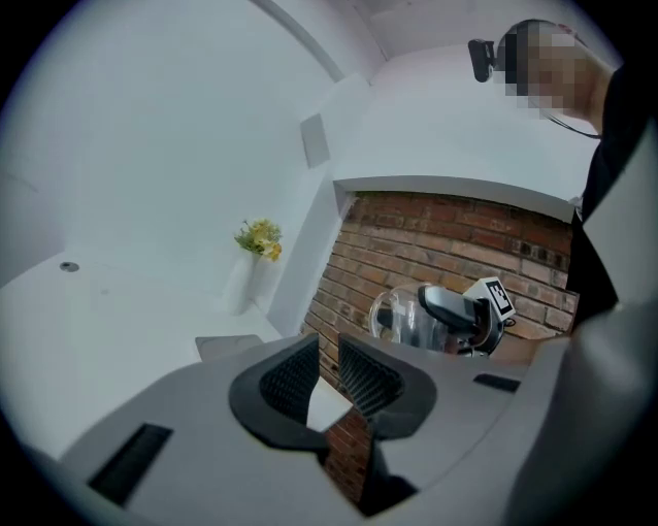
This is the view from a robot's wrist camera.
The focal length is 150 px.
Query: quick check: the point at <377, 237> or the point at <257, 257> closer to cam? Reply in plain English.
Result: In the depth comparison of the point at <377, 237> and the point at <257, 257>, the closer one is the point at <257, 257>.
Query: Say which is nearer to the lens: the point at <314, 211> or the point at <465, 257>. Reply in plain English.
Result: The point at <314, 211> and the point at <465, 257> differ in depth, and the closer of them is the point at <465, 257>.
Query: the depth at the point at <355, 396>? Answer in m. Roughly is fine. Reply in plain English.
Result: The distance between the lens and the point at <355, 396> is 0.09 metres.
